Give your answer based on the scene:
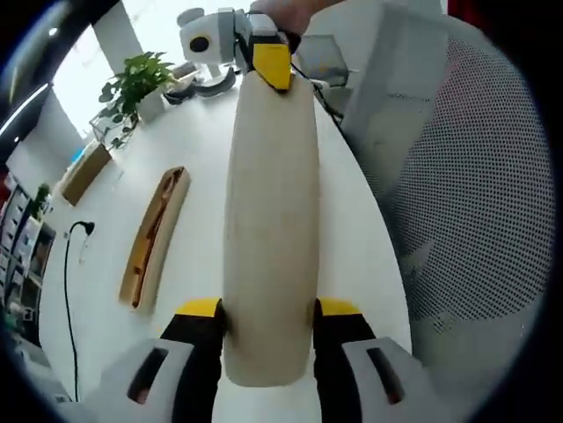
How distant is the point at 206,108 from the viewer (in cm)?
49.9

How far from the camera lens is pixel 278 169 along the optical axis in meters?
0.099

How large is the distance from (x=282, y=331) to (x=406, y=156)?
22.6 cm

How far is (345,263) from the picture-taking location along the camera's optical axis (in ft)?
0.557

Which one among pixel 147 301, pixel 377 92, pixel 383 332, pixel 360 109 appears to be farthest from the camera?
pixel 360 109

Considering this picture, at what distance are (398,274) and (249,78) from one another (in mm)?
222

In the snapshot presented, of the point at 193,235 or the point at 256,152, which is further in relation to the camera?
the point at 193,235

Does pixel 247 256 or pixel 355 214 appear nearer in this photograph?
pixel 247 256

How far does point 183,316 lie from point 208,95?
0.713 metres

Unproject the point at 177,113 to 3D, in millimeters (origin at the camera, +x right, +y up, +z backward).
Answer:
(-382, 389, -575)

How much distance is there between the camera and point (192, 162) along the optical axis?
0.321 meters

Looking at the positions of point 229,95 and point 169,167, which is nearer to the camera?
point 169,167

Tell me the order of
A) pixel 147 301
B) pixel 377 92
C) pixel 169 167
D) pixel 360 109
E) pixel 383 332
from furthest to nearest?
pixel 169 167 > pixel 360 109 > pixel 377 92 > pixel 147 301 > pixel 383 332

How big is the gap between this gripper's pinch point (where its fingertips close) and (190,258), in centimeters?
12.8

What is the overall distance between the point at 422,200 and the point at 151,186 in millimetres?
441

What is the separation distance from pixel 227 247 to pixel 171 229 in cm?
18.2

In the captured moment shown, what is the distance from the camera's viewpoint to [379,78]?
6.97 inches

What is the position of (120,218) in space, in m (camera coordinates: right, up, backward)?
(-0.318, -0.010, -0.284)

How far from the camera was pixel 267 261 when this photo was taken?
0.304ft

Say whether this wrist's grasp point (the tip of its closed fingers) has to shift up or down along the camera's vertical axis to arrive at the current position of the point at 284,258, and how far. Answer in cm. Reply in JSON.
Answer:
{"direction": "up", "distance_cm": 2.8}

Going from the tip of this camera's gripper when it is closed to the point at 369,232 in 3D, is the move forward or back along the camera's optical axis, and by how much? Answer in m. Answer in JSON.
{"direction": "forward", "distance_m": 0.058}

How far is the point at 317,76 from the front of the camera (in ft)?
3.426

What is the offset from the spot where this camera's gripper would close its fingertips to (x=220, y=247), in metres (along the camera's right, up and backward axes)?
(-0.061, 0.012, -0.082)

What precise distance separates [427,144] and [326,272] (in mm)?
181

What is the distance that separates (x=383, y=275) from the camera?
0.154 m

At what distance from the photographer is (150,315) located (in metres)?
0.167

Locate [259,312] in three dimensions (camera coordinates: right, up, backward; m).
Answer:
(-0.008, -0.052, -0.089)
